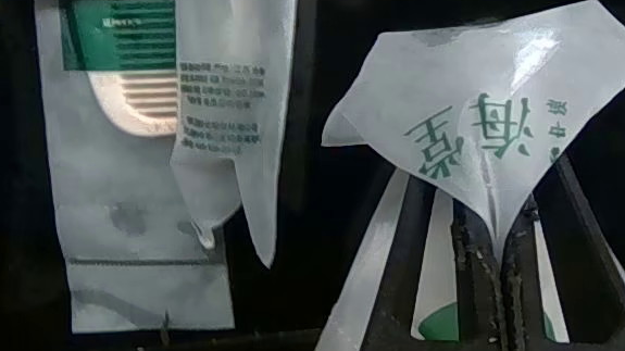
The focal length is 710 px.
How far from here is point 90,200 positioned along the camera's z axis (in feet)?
0.574

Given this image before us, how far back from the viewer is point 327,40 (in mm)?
164

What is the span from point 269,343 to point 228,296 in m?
0.015

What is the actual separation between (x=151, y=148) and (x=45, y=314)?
0.166ft

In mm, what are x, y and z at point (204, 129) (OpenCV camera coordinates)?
(-22, -10, 152)

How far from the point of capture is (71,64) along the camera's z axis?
0.169 meters

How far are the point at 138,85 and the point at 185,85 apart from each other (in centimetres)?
2.0

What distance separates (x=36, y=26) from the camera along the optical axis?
0.555ft

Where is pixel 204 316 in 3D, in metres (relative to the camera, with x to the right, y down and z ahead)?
(-0.025, 0.034, 0.178)

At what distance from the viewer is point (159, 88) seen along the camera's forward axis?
0.166 m

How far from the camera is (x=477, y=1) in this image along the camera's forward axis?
159 millimetres

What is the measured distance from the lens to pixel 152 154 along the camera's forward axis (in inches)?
6.69

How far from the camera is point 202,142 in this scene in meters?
0.154

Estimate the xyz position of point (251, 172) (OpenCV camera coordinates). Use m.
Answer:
(-0.012, -0.001, 0.151)

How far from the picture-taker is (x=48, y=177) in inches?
6.93
